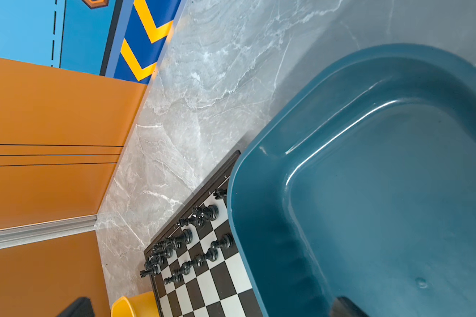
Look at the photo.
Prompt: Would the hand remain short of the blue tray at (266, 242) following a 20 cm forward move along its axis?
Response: No

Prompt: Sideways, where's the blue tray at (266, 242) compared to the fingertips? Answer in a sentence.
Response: In the left-right direction, the blue tray at (266, 242) is displaced from the claw by 5.0 cm to the right.

